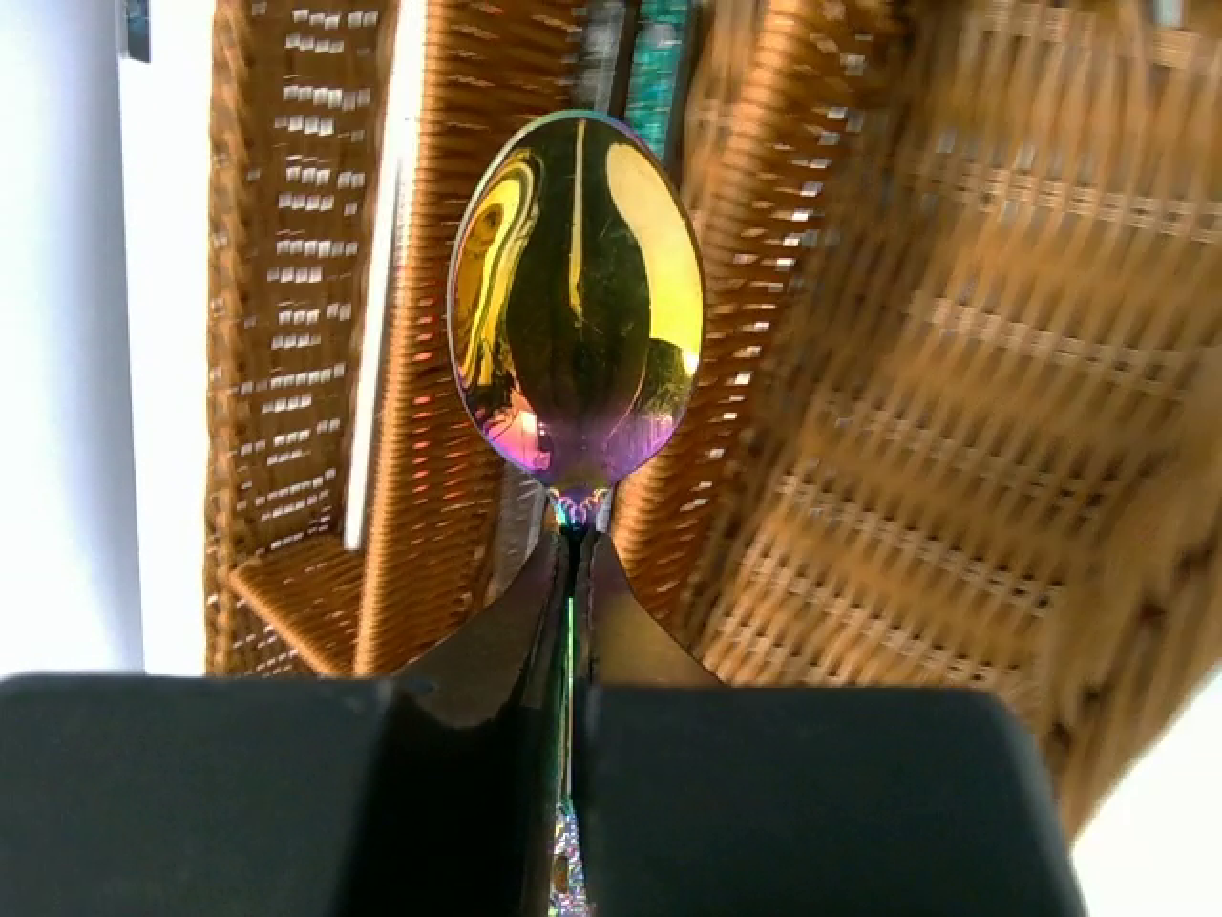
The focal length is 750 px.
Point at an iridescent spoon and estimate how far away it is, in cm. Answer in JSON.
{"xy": [575, 295], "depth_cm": 11.9}
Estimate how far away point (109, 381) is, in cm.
48.4
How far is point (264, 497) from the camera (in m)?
0.312
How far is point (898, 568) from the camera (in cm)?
19.4
